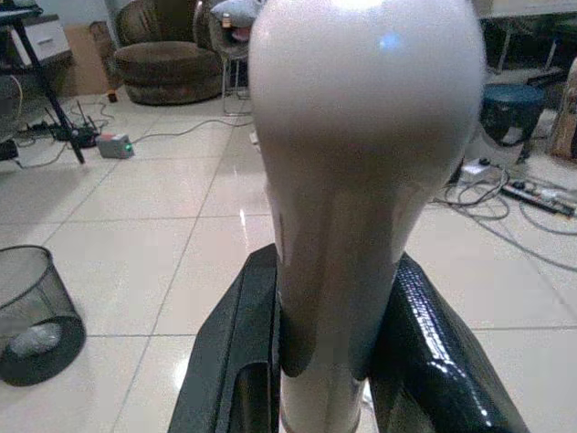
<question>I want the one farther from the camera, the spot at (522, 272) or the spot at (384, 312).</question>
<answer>The spot at (522, 272).</answer>
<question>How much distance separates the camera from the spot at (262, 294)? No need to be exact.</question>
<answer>Roughly 7 centimeters.</answer>
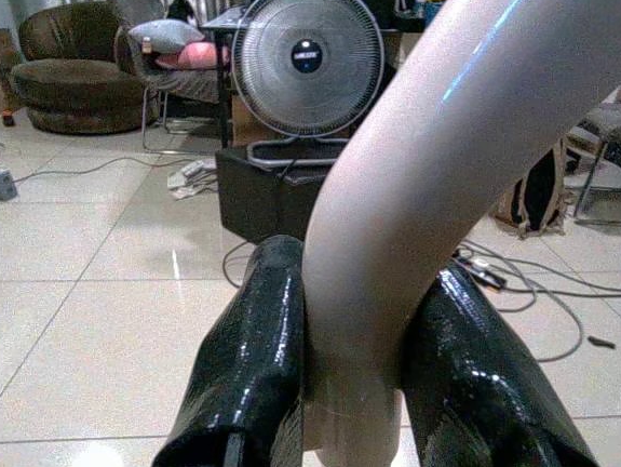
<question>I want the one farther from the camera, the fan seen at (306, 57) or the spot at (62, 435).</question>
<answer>The fan seen at (306, 57).</answer>
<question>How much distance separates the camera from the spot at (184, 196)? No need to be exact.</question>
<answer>Roughly 175 centimeters.</answer>
